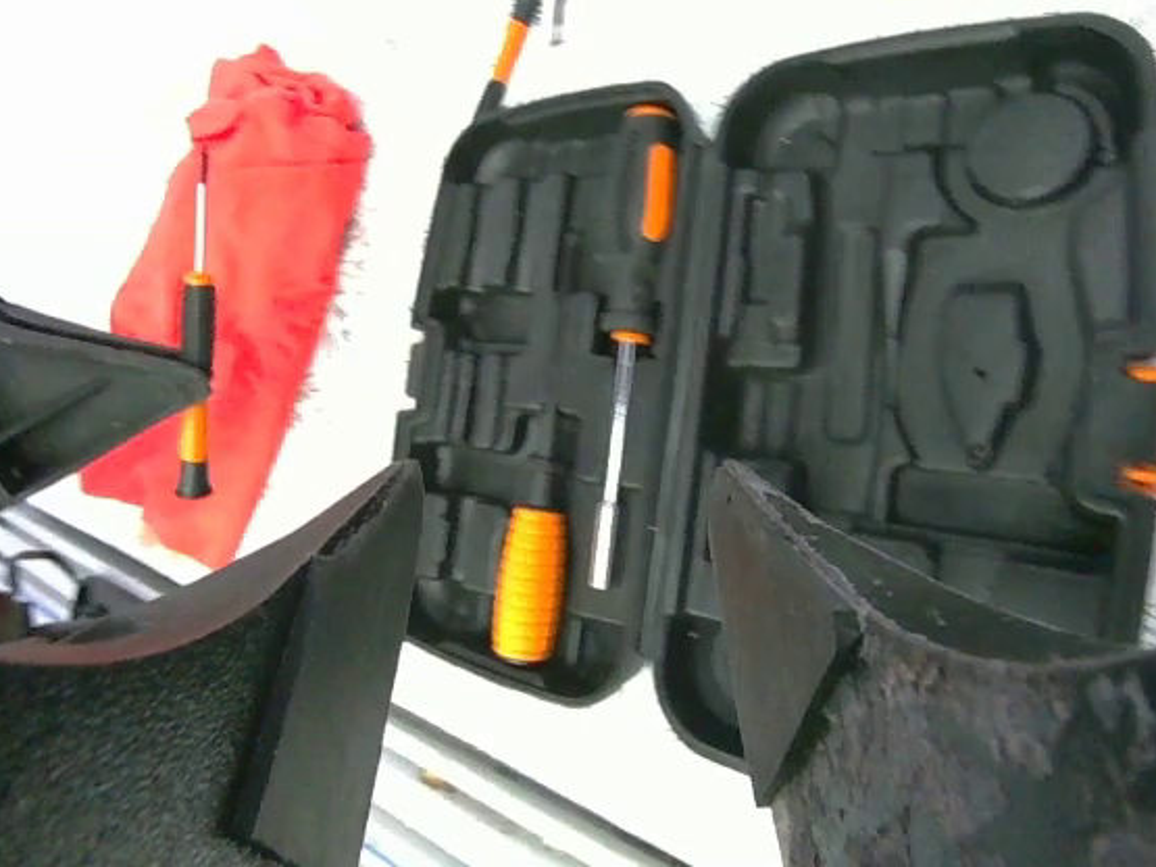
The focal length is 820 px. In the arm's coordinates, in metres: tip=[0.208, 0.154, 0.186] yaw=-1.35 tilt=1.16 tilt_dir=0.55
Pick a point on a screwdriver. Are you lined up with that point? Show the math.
Screwdriver: pixel (650, 132)
Going straight down, the gripper lands at: (861, 499)
Error right in the picture ~ -0.067 m
Error up in the picture ~ 0.147 m
Picture right, in the arm's axes = (cos(yaw), sin(yaw)) = (cos(-1.35), sin(-1.35)) = (0.219, -0.976)
Picture up, in the arm's axes = (-sin(yaw), cos(yaw)) = (0.976, 0.219)
Move = error right * picture right + error up * picture up = -0.067 * (0.219, -0.976) + 0.147 * (0.976, 0.219) = (0.129, 0.098) m
Target = tip + move = (0.208, 0.154) + (0.129, 0.098) = (0.337, 0.252) m
Distance to move = sqrt(0.129**2 + 0.098**2) = 0.162 m
Lined up (within 0.02 m)? 0.162 >= 0.02, so no
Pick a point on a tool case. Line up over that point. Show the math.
Tool case: pixel (915, 278)
Going straight down, the gripper lands at: (861, 499)
Error right in the picture ~ 0.024 m
Error up in the picture ~ 0.076 m
Picture right, in the arm's axes = (cos(yaw), sin(yaw)) = (cos(-1.35), sin(-1.35)) = (0.219, -0.976)
Picture up, in the arm's axes = (-sin(yaw), cos(yaw)) = (0.976, 0.219)
Move = error right * picture right + error up * picture up = 0.024 * (0.219, -0.976) + 0.076 * (0.976, 0.219) = (0.079, -0.007) m
Target = tip + move = (0.208, 0.154) + (0.079, -0.007) = (0.287, 0.147) m
Distance to move = sqrt(0.079**2 + (-0.007)**2) = 0.079 m
Lined up already (within 0.02 m)? 0.079 >= 0.02, so no
